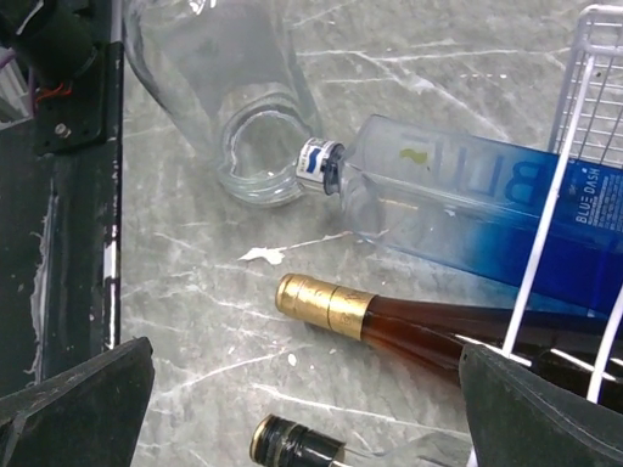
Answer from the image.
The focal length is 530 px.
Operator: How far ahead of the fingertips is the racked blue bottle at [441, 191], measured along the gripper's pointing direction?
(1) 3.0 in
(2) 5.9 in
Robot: (2)
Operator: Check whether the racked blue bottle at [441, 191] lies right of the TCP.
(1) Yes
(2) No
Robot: (1)
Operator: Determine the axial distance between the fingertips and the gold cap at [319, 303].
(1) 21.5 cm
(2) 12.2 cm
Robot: (2)
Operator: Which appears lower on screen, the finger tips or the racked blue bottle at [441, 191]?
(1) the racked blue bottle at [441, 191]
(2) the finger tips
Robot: (2)
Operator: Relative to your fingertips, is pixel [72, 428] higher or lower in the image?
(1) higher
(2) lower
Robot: (2)
